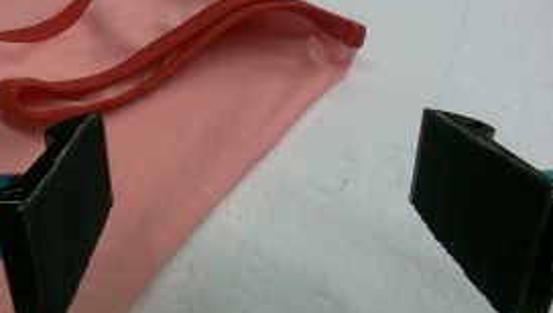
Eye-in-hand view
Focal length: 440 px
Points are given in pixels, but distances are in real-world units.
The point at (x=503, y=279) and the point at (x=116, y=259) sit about 9.4 cm from each other.
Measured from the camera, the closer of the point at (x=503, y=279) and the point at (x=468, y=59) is the point at (x=503, y=279).
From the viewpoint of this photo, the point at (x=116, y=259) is 12.3 cm away.
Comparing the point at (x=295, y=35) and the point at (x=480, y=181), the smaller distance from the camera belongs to the point at (x=480, y=181).
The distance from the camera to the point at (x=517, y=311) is 7.9 cm.
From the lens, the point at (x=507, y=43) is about 22.8 cm away.
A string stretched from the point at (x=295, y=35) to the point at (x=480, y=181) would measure 13.7 cm.
